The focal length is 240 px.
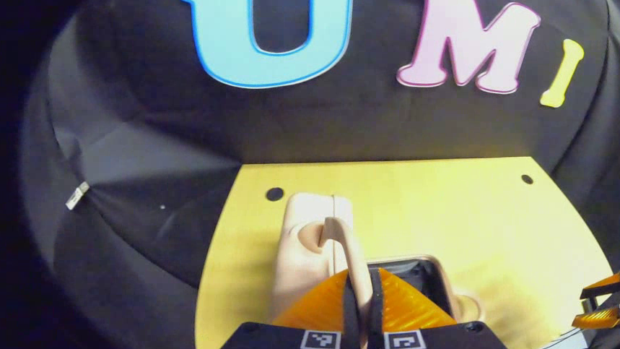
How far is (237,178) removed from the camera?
2.117 feet

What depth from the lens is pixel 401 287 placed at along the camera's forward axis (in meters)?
0.104

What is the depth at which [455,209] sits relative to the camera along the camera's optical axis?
0.495m

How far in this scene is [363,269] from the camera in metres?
0.114

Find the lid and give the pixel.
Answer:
[307, 234]

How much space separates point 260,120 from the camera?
48.9 centimetres

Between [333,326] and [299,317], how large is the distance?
1.8cm

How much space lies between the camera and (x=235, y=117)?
0.474 m

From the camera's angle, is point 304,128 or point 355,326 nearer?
point 355,326

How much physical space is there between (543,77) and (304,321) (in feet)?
2.232

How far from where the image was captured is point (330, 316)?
8.4 centimetres

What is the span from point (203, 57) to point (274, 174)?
1.321 ft

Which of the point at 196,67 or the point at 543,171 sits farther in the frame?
the point at 543,171

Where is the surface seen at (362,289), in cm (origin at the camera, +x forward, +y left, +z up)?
(10.2, -2.3, -6.7)

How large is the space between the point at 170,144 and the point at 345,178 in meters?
0.469

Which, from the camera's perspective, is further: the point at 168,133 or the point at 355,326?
the point at 168,133

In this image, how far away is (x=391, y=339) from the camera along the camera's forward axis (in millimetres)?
59

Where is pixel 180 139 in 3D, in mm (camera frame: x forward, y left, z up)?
(499, 325, 89)
